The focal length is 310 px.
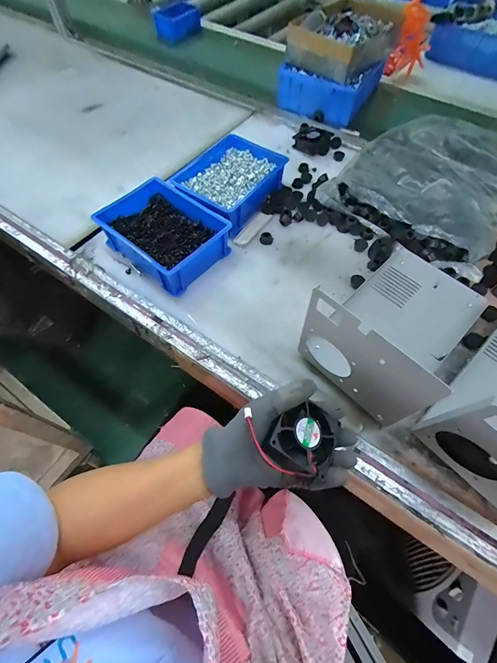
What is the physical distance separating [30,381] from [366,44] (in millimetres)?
1530

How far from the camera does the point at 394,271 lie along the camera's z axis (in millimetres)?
513

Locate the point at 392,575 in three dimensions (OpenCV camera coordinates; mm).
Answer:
(355, 602, 767)

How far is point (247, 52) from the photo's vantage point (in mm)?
1039

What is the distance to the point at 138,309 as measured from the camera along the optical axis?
1.638 ft

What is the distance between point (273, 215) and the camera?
0.61 meters

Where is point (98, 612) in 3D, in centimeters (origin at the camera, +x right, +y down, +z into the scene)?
(-9.2, 17.2, 19.0)

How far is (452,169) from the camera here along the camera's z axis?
58.3cm

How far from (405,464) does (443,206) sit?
1.415 feet

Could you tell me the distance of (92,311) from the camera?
1183 millimetres

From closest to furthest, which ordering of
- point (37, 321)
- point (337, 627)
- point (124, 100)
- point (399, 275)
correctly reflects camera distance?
point (337, 627) < point (399, 275) < point (124, 100) < point (37, 321)

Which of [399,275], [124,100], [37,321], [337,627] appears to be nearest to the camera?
[337,627]

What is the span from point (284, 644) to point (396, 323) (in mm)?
431

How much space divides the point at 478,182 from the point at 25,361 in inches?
59.70

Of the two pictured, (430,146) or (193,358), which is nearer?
(193,358)

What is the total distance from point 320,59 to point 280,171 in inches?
13.37

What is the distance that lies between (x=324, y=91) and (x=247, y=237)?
1.564 ft

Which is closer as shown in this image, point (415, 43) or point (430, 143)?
point (430, 143)

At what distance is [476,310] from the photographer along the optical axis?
46.5 cm

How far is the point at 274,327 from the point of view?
1.646 ft

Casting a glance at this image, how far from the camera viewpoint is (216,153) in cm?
63.2

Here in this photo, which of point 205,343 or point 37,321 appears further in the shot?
point 37,321

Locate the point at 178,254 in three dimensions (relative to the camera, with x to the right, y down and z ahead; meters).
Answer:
(-0.118, -0.131, 0.524)
